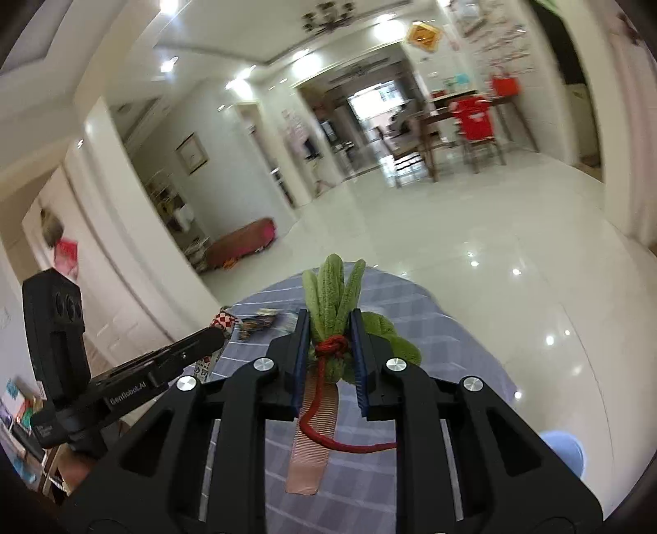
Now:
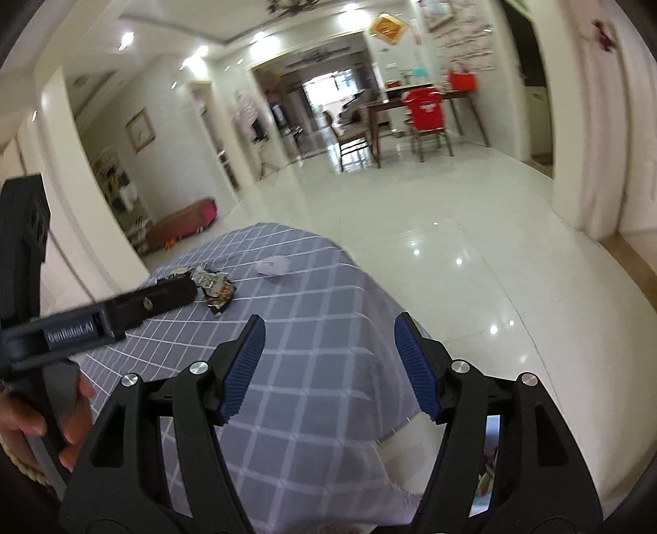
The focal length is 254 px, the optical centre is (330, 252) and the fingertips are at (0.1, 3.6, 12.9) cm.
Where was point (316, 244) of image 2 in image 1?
[404, 291]
